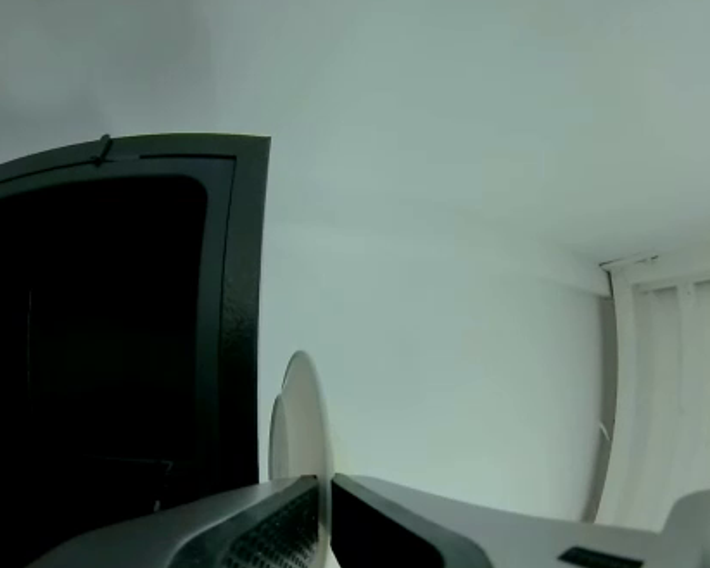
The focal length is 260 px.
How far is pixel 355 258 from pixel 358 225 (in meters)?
0.089

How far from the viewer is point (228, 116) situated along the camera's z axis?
0.453 m

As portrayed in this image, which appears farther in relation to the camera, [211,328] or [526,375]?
[526,375]

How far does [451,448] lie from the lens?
676 mm

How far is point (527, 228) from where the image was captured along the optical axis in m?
0.902

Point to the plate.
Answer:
(294, 429)

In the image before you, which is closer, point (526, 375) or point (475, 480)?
point (475, 480)

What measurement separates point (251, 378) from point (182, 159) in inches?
5.24

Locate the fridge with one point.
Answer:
[23,366]

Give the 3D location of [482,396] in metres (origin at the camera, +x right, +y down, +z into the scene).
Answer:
(0.423, 0.342, 0.757)

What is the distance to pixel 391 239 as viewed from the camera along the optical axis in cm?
76.4

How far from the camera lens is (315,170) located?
2.042 ft

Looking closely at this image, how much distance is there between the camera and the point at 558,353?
0.954 m

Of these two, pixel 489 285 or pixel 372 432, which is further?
pixel 489 285

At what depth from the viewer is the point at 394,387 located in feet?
2.163

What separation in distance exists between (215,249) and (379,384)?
23.88 inches

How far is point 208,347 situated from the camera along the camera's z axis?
0.368 ft

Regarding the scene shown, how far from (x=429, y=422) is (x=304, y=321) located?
0.455 meters

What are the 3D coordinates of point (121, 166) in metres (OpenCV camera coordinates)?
(-0.132, -0.078, 0.118)
